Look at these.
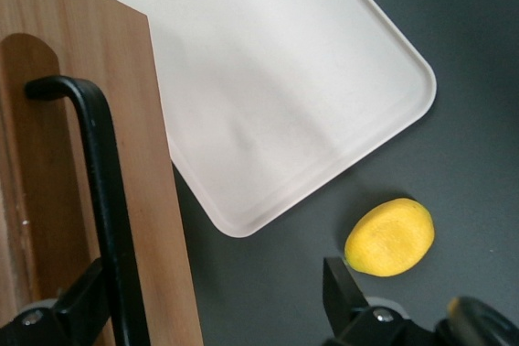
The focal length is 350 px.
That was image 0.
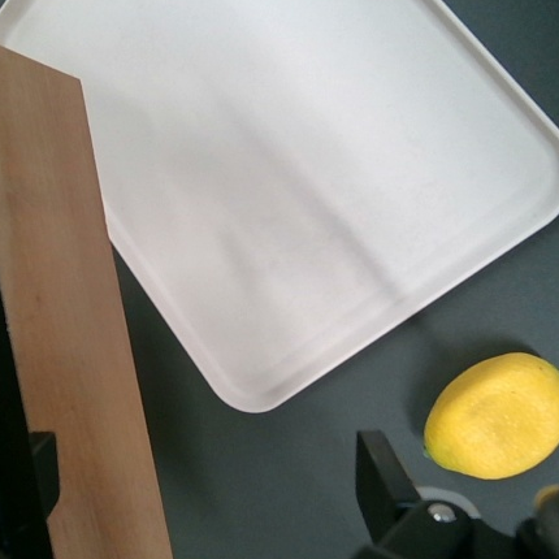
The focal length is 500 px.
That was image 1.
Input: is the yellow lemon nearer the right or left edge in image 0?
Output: right
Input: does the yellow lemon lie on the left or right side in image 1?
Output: right
